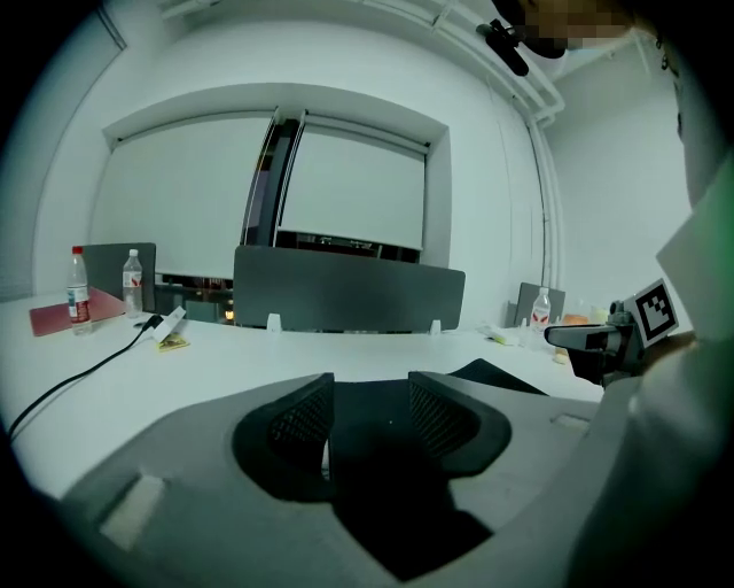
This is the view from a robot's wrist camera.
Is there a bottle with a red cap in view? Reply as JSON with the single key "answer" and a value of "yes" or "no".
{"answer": "yes"}
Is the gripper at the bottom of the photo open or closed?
Open
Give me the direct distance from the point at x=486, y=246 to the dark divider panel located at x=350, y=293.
729 millimeters
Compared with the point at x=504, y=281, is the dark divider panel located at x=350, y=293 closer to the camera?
yes
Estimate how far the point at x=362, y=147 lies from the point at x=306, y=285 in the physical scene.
762 millimeters
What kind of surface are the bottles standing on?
They are standing on a white table.
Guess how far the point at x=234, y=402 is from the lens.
61 millimeters
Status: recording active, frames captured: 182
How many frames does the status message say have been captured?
The status message says 182 frames have been captured.
